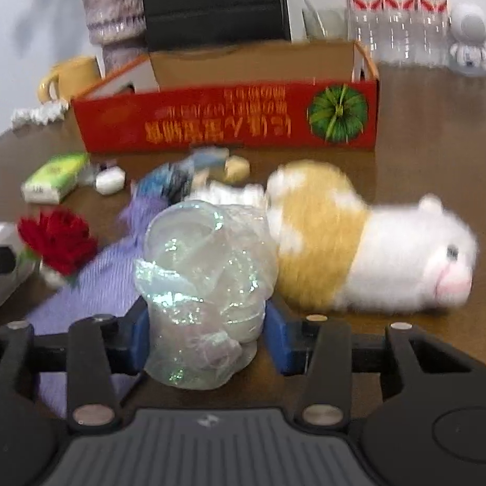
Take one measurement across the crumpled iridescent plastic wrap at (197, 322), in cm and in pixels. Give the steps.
Real size ≈ 6.4 cm
Endpoints: (188, 389), (214, 204)
Size in pixels = √((214 − 188)² + (389 − 204)²) = 187 px
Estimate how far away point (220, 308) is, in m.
0.117
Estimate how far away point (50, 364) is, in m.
0.084
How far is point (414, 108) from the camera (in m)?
0.439
